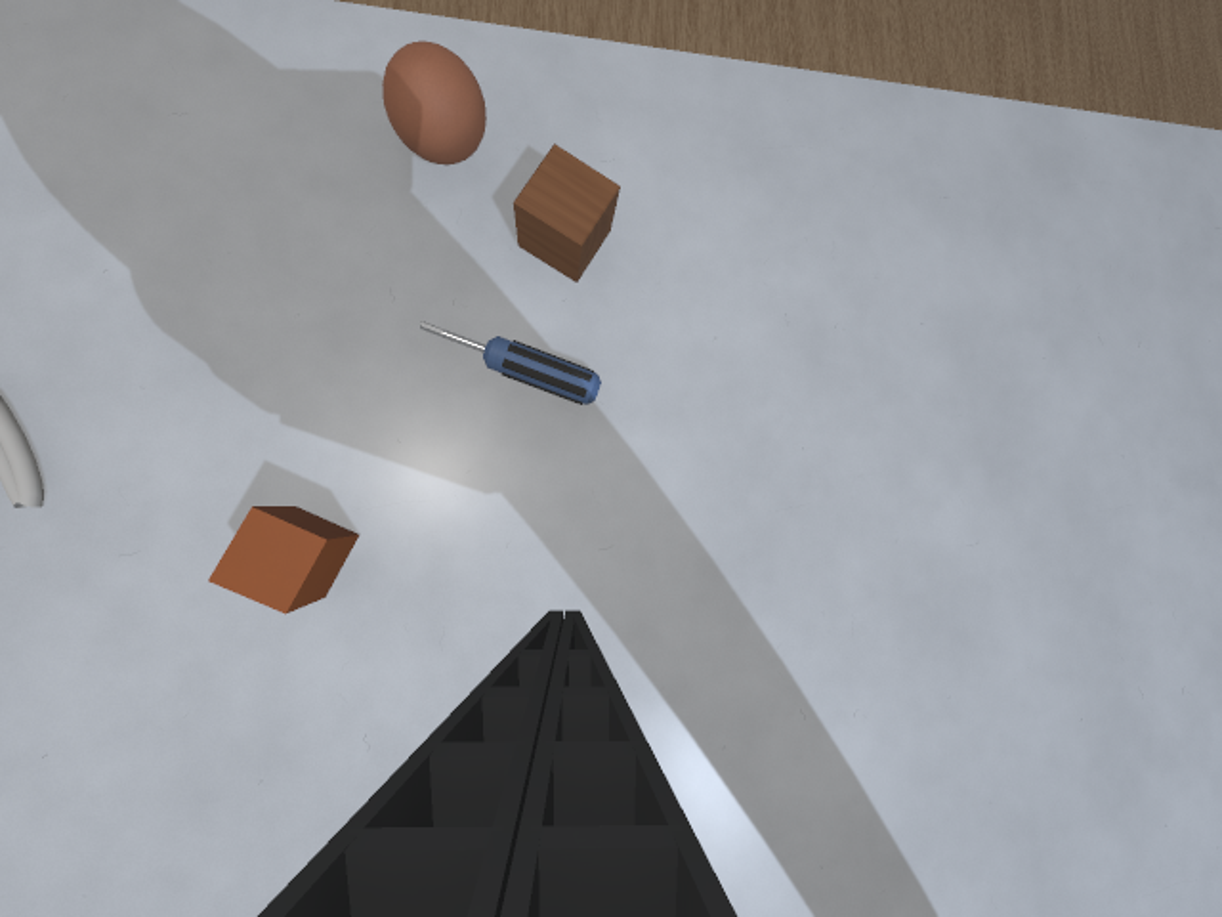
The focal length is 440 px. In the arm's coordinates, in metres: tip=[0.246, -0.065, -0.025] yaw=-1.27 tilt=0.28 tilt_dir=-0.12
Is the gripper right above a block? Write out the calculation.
Block: at (566, 213)
Where the gripper would land: (559, 585)
Gap right in the image: about -0.001 m
Gap up in the image: about 0.160 m
Image right, in the arm's axes = (cos(yaw), sin(yaw)) = (cos(-1.27), sin(-1.27)) = (0.296, -0.955)
Image up, in the arm's axes = (-sin(yaw), cos(yaw)) = (0.955, 0.296)
Move = gap right * image right + gap up * image up = -0.001 * (0.296, -0.955) + 0.160 * (0.955, 0.296) = (0.153, 0.048) m
Target = tip + move = (0.246, -0.065) + (0.153, 0.048) = (0.399, -0.017) m
Length of the move = sqrt(0.153^2 + 0.048^2) = 0.160 m
Lined up (within 0.02 m)? 0.160 >= 0.02, so no
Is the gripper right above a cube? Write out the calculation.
Cube: at (283, 556)
Where the gripper would land: (559, 585)
Gap right in the image: about -0.102 m
Gap up in the image: about 0.017 m
Image right, in the arm's axes = (cos(yaw), sin(yaw)) = (cos(-1.27), sin(-1.27)) = (0.296, -0.955)
Image up, in the arm's axes = (-sin(yaw), cos(yaw)) = (0.955, 0.296)
Move = gap right * image right + gap up * image up = -0.102 * (0.296, -0.955) + 0.017 * (0.955, 0.296) = (-0.014, 0.102) m
Target = tip + move = (0.246, -0.065) + (-0.014, 0.102) = (0.232, 0.037) m
Length of the move = sqrt((-0.014)^2 + 0.102^2) = 0.103 m
Lined up (within 0.02 m)? 0.103 >= 0.02, so no
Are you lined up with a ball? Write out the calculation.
Ball: at (434, 104)
Where the gripper would land: (559, 585)
Gap right in the image: about -0.054 m
Gap up in the image: about 0.199 m
Image right, in the arm's axes = (cos(yaw), sin(yaw)) = (cos(-1.27), sin(-1.27)) = (0.296, -0.955)
Image up, in the arm's axes = (-sin(yaw), cos(yaw)) = (0.955, 0.296)
Move = gap right * image right + gap up * image up = -0.054 * (0.296, -0.955) + 0.199 * (0.955, 0.296) = (0.174, 0.110) m
Target = tip + move = (0.246, -0.065) + (0.174, 0.110) = (0.420, 0.045) m
Length of the move = sqrt(0.174^2 + 0.110^2) = 0.206 m
Lined up (within 0.02 m)? 0.206 >= 0.02, so no
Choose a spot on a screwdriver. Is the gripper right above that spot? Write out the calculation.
Screwdriver: at (531, 365)
Where the gripper would land: (559, 585)
Gap right in the image: about -0.013 m
Gap up in the image: about 0.098 m
Image right, in the arm's axes = (cos(yaw), sin(yaw)) = (cos(-1.27), sin(-1.27)) = (0.296, -0.955)
Image up, in the arm's axes = (-sin(yaw), cos(yaw)) = (0.955, 0.296)
Move = gap right * image right + gap up * image up = -0.013 * (0.296, -0.955) + 0.098 * (0.955, 0.296) = (0.090, 0.041) m
Target = tip + move = (0.246, -0.065) + (0.090, 0.041) = (0.336, -0.024) m
Length of the move = sqrt(0.090^2 + 0.041^2) = 0.099 m
Lined up (within 0.02 m)? 0.099 >= 0.02, so no
